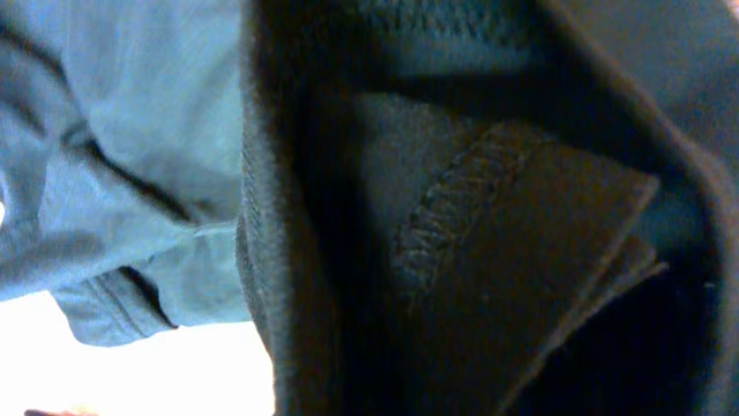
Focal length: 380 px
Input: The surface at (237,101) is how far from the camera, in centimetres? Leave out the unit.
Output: 17.8
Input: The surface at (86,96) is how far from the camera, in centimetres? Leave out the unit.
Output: 18.7
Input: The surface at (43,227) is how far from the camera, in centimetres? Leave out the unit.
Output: 22.0
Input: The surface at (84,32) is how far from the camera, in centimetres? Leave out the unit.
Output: 18.4
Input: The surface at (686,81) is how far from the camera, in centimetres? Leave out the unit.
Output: 13.1
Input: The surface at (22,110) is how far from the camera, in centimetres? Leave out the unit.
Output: 19.3
